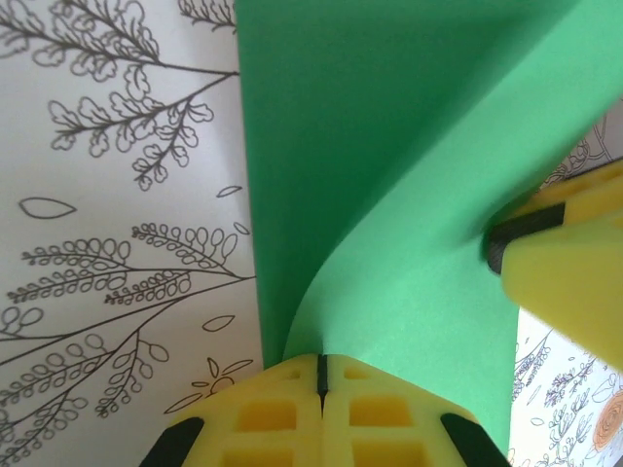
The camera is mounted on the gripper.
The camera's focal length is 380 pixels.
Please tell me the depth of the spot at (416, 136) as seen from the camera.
The spot at (416, 136) lies at roughly 8.8 cm from the camera.
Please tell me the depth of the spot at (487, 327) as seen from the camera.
The spot at (487, 327) lies at roughly 12.6 cm from the camera.
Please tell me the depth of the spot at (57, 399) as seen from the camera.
The spot at (57, 399) lies at roughly 6.6 cm from the camera.
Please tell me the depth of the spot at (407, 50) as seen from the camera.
The spot at (407, 50) lies at roughly 8.2 cm from the camera.
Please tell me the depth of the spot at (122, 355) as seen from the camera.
The spot at (122, 355) lies at roughly 7.0 cm from the camera.
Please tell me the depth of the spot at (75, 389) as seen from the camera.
The spot at (75, 389) lies at roughly 6.7 cm from the camera.
